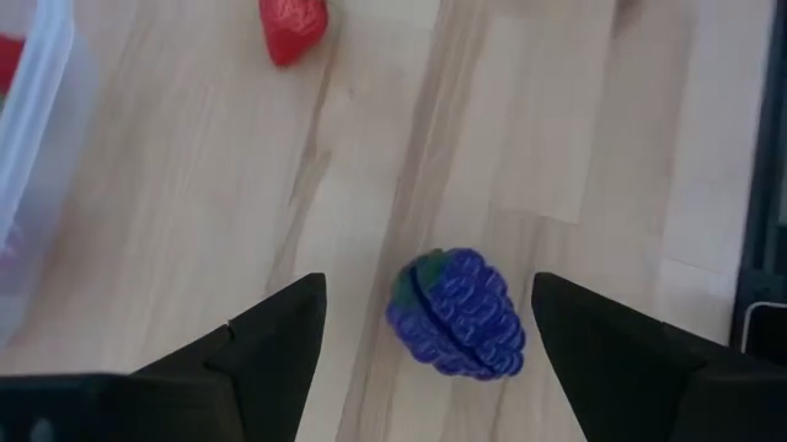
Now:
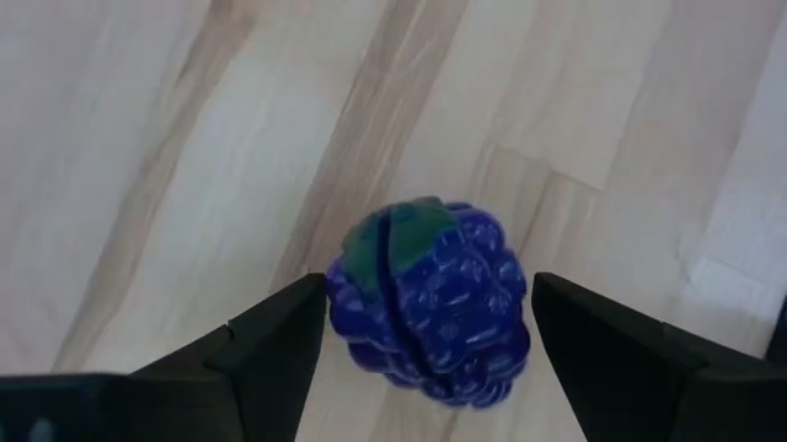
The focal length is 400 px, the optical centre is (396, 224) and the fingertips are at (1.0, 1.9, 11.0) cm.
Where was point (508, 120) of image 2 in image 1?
[502, 190]
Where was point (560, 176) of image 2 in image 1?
[545, 219]
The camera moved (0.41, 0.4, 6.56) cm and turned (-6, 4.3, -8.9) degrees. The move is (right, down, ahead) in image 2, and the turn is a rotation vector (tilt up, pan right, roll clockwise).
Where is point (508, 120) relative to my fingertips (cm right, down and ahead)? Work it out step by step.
In image 1: (502, 190)
Lens distortion: small
With the camera's turn undone = (502, 190) rotated by (6, -4.3, 8.9) degrees = (479, 163)
Parallax in y = 163 - 120 = 43 px
Pixels from centre = 163 - 224 = -61 px
Depth = (focal length · move down - pixels from centre · move ahead) / parallax = (400 · 0.4 - (-61) · 6.56) / 43 = (160 - (-400.16)) / 43 = 560.16 / 43 = 13.0 cm
Right of the camera = (x - centre x) · depth / focal length = (508 - 396) · 13.0 / 400 = 3.6 cm
Down from the camera = (y - centre y) · depth / focal length = (120 - 224) · 13.0 / 400 = -3.4 cm
From the fingertips = (right, down, depth) - fingertips = (3.6, -3.4, 13.0) - (1.0, 1.9, 11.0) = (2.6, -5.3, 2.0) cm
Between the fingers? no
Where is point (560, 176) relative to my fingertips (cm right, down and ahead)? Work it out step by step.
In image 1: (545, 219)
Lens distortion: small
With the camera's turn undone = (545, 219) rotated by (6, -4.3, 8.9) degrees = (514, 198)
Parallax in x = 514 - 560 = -46 px
Pixels from centre = 514 - 396 = 118 px
Depth = (focal length · move right - pixels from centre · move ahead) / parallax = (400 · 0.41 - 118 · 6.56) / (-46) = (164 - 774.08) / (-46) = -610.08 / (-46) = 13.3 cm
Right of the camera = (x - centre x) · depth / focal length = (560 - 396) · 13.3 / 400 = 5.5 cm
Down from the camera = (y - centre y) · depth / focal length = (176 - 224) · 13.3 / 400 = -1.6 cm
From the fingertips = (right, down, depth) - fingertips = (5.5, -1.6, 13.3) - (1.0, 1.9, 11.0) = (4.5, -3.5, 2.3) cm
Between the fingers? no
